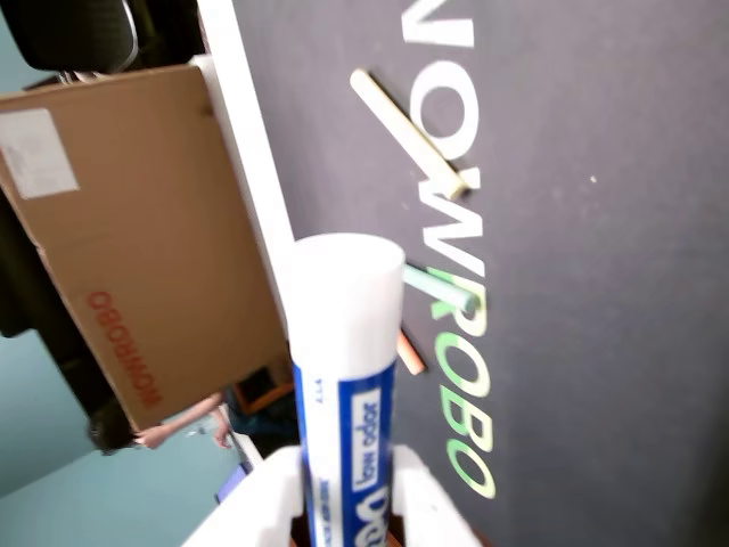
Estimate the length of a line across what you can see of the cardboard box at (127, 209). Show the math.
Physical span ≈ 39.9 cm
Edge pixels: (86, 83), (190, 403)
Span in the image = √((190 − 86)² + (403 − 83)²) = 336 px
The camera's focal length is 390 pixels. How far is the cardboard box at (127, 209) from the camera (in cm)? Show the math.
Distance from the camera = focal length × physical span / span in the image = 390 × 39.9 / 336 = 46.3 cm
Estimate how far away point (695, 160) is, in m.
0.108
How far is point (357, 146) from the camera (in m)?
0.230
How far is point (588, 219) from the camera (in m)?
0.138
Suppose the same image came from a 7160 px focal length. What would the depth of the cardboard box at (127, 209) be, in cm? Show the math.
Distance from the camera = focal length × physical span / span in the image = 7160 × 39.9 / 336 = 850.2 cm
